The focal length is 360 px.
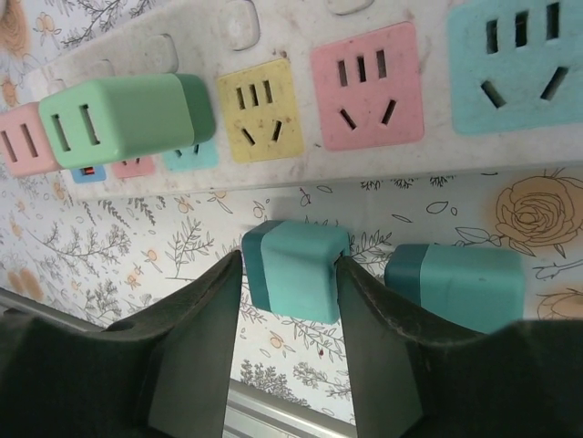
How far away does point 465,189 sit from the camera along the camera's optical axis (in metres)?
0.135

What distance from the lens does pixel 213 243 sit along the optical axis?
216 mm

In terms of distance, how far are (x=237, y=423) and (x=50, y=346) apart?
27.7 centimetres

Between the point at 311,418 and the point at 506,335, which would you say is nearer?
the point at 506,335

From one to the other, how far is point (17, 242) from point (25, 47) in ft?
0.692

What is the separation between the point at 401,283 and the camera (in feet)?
0.431

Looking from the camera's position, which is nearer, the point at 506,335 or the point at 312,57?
the point at 506,335

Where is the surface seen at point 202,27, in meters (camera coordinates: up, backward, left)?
(0.071, -0.133, 0.034)

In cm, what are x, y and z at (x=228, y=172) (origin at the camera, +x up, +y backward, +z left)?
(1.9, -15.1, 2.7)

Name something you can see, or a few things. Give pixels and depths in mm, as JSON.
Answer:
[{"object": "teal plug", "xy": [304, 272], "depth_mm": 154}, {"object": "white power strip", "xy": [301, 37], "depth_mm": 116}, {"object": "green plug", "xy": [118, 119], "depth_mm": 109}]

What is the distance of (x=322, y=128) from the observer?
4.84 inches

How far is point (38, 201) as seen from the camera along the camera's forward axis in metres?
0.312

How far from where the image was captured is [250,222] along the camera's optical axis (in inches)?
7.66

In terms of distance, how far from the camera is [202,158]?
0.510ft

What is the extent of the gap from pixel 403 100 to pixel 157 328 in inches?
3.56

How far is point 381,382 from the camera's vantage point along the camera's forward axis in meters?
0.075

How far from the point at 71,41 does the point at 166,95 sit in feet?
0.486

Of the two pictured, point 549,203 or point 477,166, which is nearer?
point 477,166
